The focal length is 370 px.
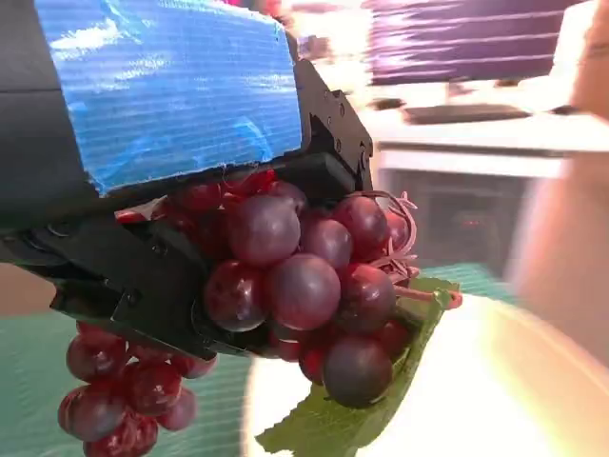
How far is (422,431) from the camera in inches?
10.59

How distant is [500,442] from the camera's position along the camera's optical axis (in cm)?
26.1

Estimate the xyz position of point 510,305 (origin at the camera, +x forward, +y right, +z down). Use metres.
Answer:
(0.410, 0.230, 0.082)

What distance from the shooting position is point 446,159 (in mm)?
1176

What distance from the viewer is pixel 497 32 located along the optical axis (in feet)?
3.722

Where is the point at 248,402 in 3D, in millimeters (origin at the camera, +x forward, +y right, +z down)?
(226, -33, 104)

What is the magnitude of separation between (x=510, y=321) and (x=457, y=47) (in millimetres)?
1144

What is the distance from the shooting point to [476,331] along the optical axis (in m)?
0.324

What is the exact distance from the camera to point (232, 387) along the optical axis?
12.78 inches

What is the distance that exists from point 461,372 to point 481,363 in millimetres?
18

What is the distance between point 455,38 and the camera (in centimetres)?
117.3

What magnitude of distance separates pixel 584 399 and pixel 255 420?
0.734 ft

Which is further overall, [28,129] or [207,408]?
[207,408]

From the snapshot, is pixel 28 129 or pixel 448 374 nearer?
pixel 28 129

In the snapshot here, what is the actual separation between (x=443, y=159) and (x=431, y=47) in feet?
1.225

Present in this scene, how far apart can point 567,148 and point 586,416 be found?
1.076 m

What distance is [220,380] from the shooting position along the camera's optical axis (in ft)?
1.087

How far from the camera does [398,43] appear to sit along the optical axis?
1226 mm

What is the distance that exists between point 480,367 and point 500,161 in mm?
1018

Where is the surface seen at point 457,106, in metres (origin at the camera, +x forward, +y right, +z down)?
(1.307, 0.542, -0.439)
